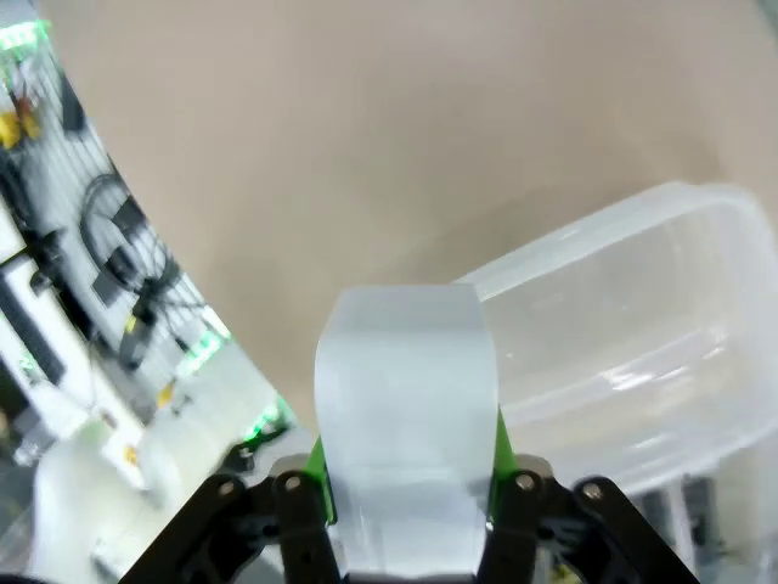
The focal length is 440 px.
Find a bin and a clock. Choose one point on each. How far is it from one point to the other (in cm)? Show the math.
Bin: pixel (632, 330), depth ≈ 33.9 cm
Clock: pixel (407, 415), depth ≈ 10.3 cm
Difference in the image plane ≈ 20.4 cm
Depth difference = 33.9 - 10.3 = 23.6 cm
Straight-line distance = √(difference in the image plane² + depth difference²) = √(20.4² + 23.6²) = 31.2 cm
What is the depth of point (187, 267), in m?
0.445
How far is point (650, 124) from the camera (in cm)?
26.2
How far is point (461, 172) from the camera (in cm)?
32.2
